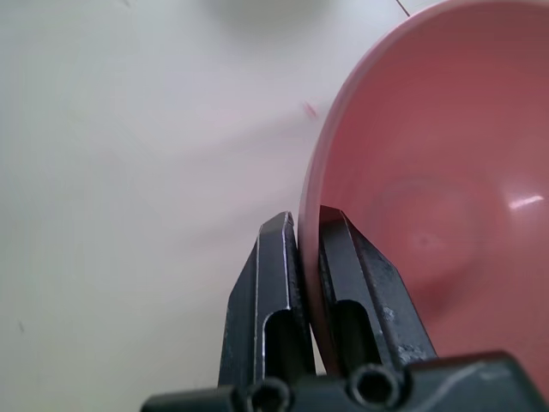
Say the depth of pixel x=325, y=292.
The depth is 6.6 cm.
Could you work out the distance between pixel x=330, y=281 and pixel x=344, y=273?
Estimated: 0.3 cm.
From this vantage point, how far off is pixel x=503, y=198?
Somewhere near 14.2 cm.
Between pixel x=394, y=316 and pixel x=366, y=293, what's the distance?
About 0.6 cm apart.
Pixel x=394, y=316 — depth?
I'd say 5.9 cm.
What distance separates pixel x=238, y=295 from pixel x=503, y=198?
I'd say 13.0 cm.
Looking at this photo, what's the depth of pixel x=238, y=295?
About 6.8 cm from the camera.
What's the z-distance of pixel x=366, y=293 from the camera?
Its depth is about 6.2 cm.
